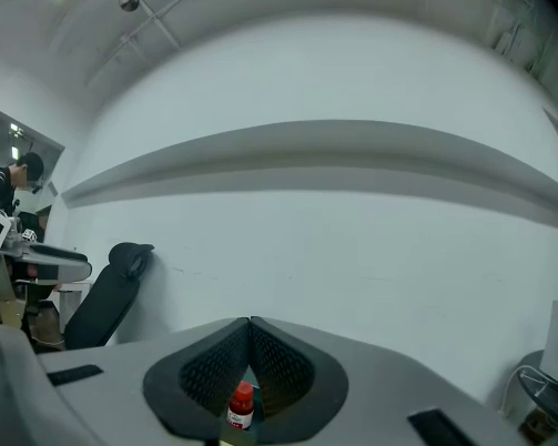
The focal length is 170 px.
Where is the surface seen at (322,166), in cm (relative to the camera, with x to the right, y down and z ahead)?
(16.2, -20.7, 61.2)

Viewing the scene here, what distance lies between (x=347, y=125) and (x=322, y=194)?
23.5 cm

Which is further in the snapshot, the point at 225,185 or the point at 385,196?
the point at 225,185

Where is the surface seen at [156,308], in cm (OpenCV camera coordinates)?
(-52.9, 38.0, 56.0)

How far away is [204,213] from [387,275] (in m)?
0.697

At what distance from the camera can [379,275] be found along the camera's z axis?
47.5cm

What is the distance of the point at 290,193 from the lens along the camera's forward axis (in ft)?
1.982

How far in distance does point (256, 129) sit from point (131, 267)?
26.38 inches

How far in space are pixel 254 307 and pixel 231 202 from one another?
15.82 inches

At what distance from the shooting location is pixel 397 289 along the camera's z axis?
45.3 cm

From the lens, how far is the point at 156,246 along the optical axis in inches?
25.56

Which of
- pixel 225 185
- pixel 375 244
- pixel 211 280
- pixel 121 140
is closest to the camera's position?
pixel 375 244

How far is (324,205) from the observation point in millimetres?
569

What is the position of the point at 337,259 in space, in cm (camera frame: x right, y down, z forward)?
(18.5, 11.0, 51.2)

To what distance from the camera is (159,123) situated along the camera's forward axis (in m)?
0.659

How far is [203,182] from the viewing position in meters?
0.697

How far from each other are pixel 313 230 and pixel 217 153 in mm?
494

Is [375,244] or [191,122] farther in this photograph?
[191,122]

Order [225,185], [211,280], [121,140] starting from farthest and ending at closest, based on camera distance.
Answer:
[121,140], [225,185], [211,280]

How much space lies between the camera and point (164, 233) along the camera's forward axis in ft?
2.172

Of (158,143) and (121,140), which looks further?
(121,140)

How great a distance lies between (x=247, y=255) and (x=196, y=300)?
0.883 feet

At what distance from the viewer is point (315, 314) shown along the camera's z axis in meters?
0.472
